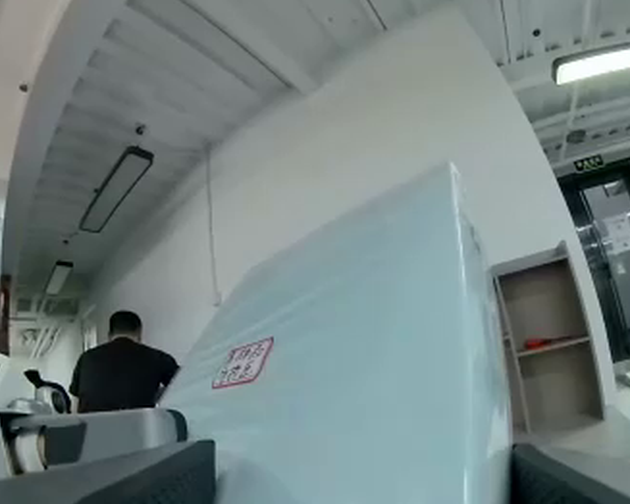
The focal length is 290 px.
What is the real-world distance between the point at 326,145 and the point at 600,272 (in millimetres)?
3425

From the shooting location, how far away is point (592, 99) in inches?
71.23

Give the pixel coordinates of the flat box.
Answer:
(349, 456)

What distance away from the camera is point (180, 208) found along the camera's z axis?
251.2cm

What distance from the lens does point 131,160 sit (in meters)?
1.844

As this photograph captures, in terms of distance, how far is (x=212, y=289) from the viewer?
1.987 metres

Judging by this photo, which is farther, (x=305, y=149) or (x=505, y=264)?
(x=305, y=149)

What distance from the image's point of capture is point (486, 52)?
117.9cm

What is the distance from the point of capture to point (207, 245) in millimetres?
2128

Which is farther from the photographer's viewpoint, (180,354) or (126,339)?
(180,354)

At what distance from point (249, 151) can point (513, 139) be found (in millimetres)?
1632

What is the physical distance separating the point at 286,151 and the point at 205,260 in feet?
3.126

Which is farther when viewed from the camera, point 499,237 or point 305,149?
point 305,149

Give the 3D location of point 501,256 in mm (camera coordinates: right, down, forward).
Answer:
(703, -3, 971)

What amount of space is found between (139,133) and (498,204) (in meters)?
2.411

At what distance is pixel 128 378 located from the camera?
1.228 meters

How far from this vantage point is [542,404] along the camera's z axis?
2.432 ft

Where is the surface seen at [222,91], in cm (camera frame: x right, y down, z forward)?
(-65.7, -112.5, 197.1)
